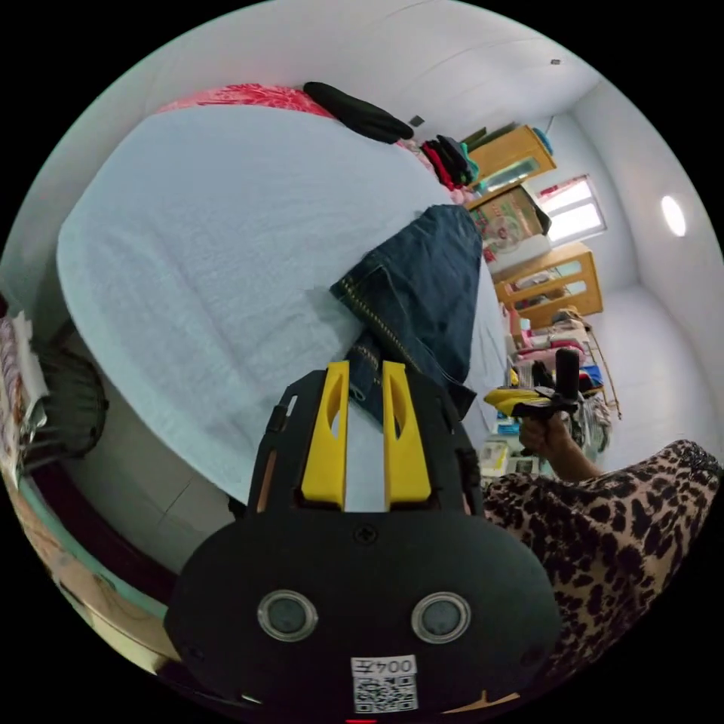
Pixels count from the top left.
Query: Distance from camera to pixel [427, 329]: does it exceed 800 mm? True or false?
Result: false
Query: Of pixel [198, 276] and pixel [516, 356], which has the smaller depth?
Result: pixel [198, 276]
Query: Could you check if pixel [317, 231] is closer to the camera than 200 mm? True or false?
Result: false
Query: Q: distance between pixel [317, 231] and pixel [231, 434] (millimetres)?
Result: about 351 mm
